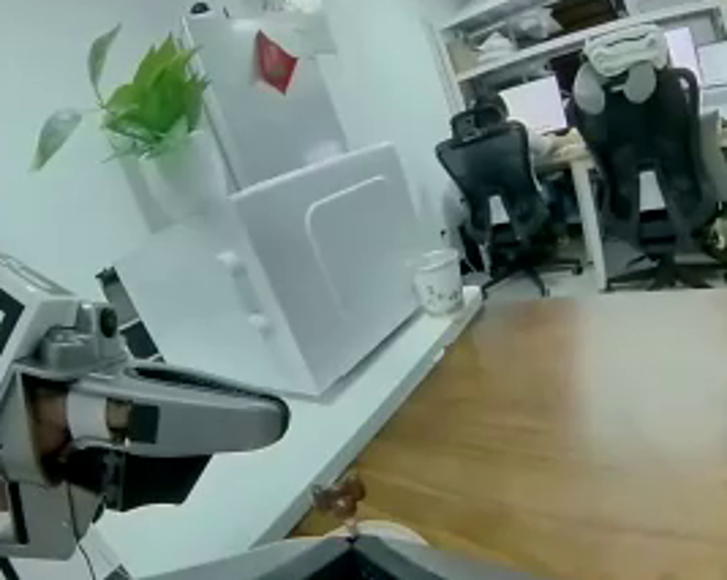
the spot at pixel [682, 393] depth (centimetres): 31.0
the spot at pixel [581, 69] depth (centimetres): 138.3
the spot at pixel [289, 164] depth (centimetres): 117.6
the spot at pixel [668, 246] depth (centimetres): 148.6
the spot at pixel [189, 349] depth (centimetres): 64.2
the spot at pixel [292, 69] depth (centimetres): 119.5
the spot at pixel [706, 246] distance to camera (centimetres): 157.7
